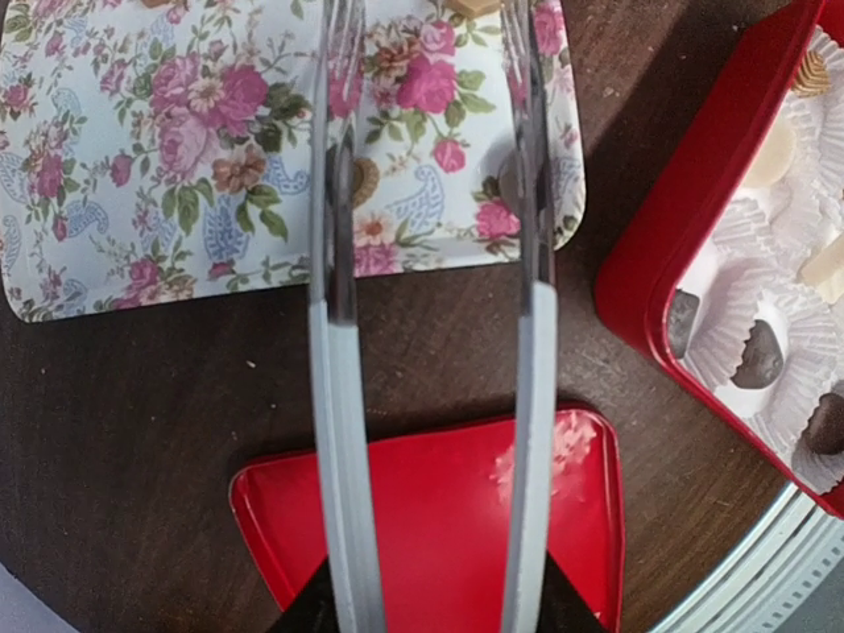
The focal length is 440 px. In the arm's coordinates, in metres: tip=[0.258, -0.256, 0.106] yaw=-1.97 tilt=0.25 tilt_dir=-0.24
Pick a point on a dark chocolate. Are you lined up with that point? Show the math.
Dark chocolate: at (760, 368)
Where the gripper would land: (447, 410)
Offset right in the picture ≈ 0.140 m
Offset up in the picture ≈ 0.024 m
Picture right, in the arm's axes = (cos(yaw), sin(yaw)) = (cos(-1.97), sin(-1.97)) = (-0.389, -0.921)
Picture up, in the arm's axes = (-sin(yaw), cos(yaw)) = (0.921, -0.389)
Move = offset right × picture right + offset up × picture up = 0.140 × (-0.389, -0.921) + 0.024 × (0.921, -0.389) = (-0.032, -0.138) m
New position = tip + move = (0.258, -0.256) + (-0.032, -0.138) = (0.226, -0.394) m
Distance to move = √((-0.032)² + (-0.138)²) = 0.142 m
Lined up (within 0.02 m)? 0.142 ≥ 0.02, so no
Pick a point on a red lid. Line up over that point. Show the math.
Red lid: at (441, 484)
Where the gripper would land: (447, 410)
Offset right in the picture ≈ -0.002 m
Offset up in the picture ≈ -0.037 m
Picture right, in the arm's axes = (cos(yaw), sin(yaw)) = (cos(-1.97), sin(-1.97)) = (-0.389, -0.921)
Picture up, in the arm's axes = (-sin(yaw), cos(yaw)) = (0.921, -0.389)
Move = offset right × picture right + offset up × picture up = -0.002 × (-0.389, -0.921) + (-0.037) × (0.921, -0.389) = (-0.033, 0.016) m
New position = tip + move = (0.258, -0.256) + (-0.033, 0.016) = (0.225, -0.240) m
Distance to move = √((-0.033)² + 0.016²) = 0.037 m
Lined up already (within 0.02 m)? 0.037 ≥ 0.02, so no
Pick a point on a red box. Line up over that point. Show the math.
Red box: at (640, 276)
Where the gripper would land: (447, 410)
Offset right in the picture ≈ 0.064 m
Offset up in the picture ≈ 0.062 m
Picture right, in the arm's axes = (cos(yaw), sin(yaw)) = (cos(-1.97), sin(-1.97)) = (-0.389, -0.921)
Picture up, in the arm's axes = (-sin(yaw), cos(yaw)) = (0.921, -0.389)
Move = offset right × picture right + offset up × picture up = 0.064 × (-0.389, -0.921) + 0.062 × (0.921, -0.389) = (0.032, -0.083) m
New position = tip + move = (0.258, -0.256) + (0.032, -0.083) = (0.290, -0.339) m
Distance to move = √(0.032² + (-0.083)²) = 0.089 m
Lined up already (within 0.02 m)? 0.089 ≥ 0.02, so no
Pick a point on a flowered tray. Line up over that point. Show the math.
Flowered tray: at (156, 124)
Where the gripper would land: (447, 410)
Offset right in the picture ≈ -0.132 m
Offset up in the picture ≈ 0.131 m
Picture right, in the arm's axes = (cos(yaw), sin(yaw)) = (cos(-1.97), sin(-1.97)) = (-0.389, -0.921)
Picture up, in the arm's axes = (-sin(yaw), cos(yaw)) = (0.921, -0.389)
Move = offset right × picture right + offset up × picture up = -0.132 × (-0.389, -0.921) + 0.131 × (0.921, -0.389) = (0.172, 0.071) m
New position = tip + move = (0.258, -0.256) + (0.172, 0.071) = (0.430, -0.185) m
Distance to move = √(0.172² + 0.071²) = 0.186 m
Lined up already (within 0.02 m)? 0.186 ≥ 0.02, so no
